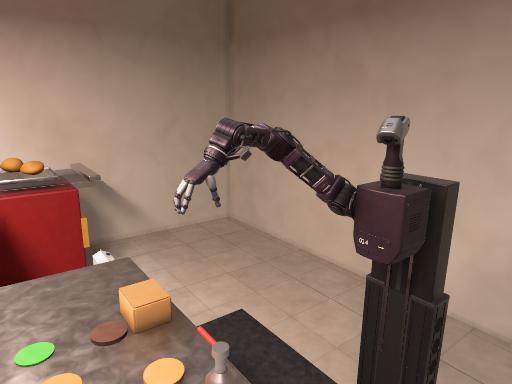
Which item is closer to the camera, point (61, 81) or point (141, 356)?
point (141, 356)

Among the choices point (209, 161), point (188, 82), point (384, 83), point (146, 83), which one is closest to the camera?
point (209, 161)

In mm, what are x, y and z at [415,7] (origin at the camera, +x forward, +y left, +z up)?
(2628, -1189, 1376)

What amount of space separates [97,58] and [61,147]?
1006mm

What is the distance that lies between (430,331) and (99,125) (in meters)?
3.713

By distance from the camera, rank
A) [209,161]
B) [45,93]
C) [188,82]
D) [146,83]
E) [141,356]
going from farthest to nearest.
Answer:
1. [188,82]
2. [146,83]
3. [45,93]
4. [141,356]
5. [209,161]

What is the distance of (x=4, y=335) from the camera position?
111.6 cm

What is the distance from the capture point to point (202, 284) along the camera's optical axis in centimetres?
317.6

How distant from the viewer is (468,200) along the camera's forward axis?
2512 millimetres

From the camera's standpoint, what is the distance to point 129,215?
13.912ft

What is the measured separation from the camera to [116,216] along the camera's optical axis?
13.610 ft

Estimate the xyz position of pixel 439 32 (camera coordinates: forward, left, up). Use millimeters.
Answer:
(2517, -1310, 1139)

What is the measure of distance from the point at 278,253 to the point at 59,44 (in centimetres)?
307.7

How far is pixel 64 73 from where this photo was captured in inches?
139.82

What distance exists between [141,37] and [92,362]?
3.753 m

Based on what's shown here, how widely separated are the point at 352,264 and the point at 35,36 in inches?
147.33

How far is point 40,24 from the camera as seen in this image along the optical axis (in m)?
3.356

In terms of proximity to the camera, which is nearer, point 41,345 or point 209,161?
point 209,161

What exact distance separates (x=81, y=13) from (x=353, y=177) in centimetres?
314.5

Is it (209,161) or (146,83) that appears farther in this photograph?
(146,83)

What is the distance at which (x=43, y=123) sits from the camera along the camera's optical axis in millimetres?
3526

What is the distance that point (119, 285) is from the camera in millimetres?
1433

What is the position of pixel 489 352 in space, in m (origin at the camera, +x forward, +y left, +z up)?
(2.331, -1.544, -1.061)
